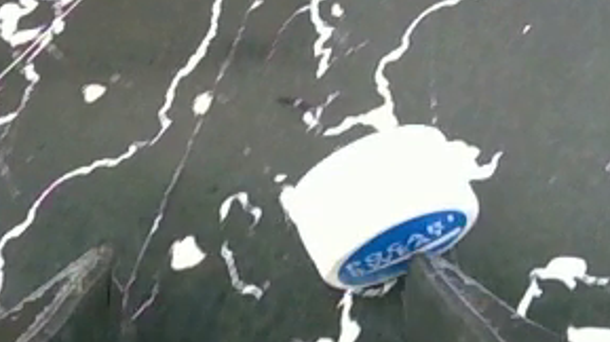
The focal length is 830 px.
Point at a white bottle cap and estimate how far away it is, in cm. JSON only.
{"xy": [389, 199], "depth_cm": 15.6}
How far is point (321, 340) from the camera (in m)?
0.152
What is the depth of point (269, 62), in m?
0.186
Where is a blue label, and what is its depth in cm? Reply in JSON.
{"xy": [385, 258], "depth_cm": 15.1}
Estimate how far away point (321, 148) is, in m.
0.172
